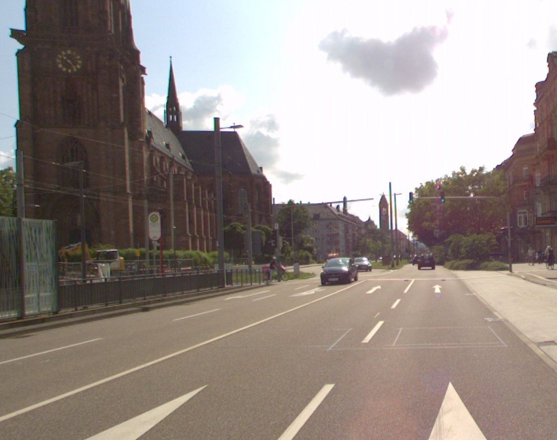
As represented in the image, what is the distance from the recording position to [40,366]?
361 inches

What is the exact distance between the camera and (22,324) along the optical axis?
1546 centimetres

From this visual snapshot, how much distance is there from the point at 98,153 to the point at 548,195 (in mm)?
59948

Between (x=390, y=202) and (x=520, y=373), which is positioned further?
(x=390, y=202)

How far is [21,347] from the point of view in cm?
1211

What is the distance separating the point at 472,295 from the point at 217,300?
11156 mm

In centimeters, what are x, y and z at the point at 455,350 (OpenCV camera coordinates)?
(278, 204, 736)

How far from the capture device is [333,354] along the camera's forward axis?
7838 millimetres

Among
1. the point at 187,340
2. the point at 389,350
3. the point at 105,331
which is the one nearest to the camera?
the point at 389,350

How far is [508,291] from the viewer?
1747 cm

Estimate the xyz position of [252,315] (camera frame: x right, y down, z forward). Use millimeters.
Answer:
(-561, 2660, 14689)

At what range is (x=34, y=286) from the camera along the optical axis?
16136 mm

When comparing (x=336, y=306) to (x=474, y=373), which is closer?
(x=474, y=373)

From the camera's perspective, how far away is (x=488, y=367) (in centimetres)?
599

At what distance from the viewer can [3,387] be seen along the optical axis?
25.0ft

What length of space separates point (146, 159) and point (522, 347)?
285ft

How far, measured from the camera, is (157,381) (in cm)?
681

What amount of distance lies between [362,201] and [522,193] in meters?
43.3

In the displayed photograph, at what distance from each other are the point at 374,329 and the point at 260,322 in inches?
130

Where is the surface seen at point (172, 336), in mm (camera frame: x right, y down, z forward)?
(-2040, 2460, 11520)

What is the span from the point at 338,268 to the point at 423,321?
694 inches

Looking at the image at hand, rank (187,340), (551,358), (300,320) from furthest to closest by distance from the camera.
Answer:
(300,320)
(187,340)
(551,358)

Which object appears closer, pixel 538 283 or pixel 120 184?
pixel 538 283
